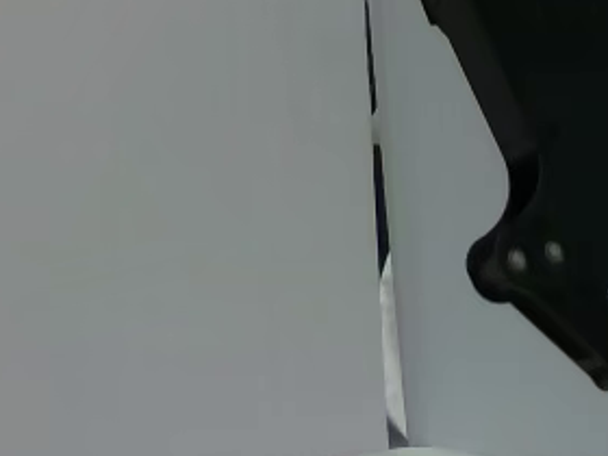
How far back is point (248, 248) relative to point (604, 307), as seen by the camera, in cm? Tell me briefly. Along the optical axis, point (248, 248) is offset behind point (604, 307) by 60.2 cm.
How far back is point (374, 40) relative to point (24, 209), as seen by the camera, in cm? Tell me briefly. Along the optical axis, point (374, 40) is offset behind point (24, 209) by 13.1 cm.
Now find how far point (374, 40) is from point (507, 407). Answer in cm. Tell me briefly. The segment joining point (507, 407) and point (374, 40) has a length of 29.0 cm.
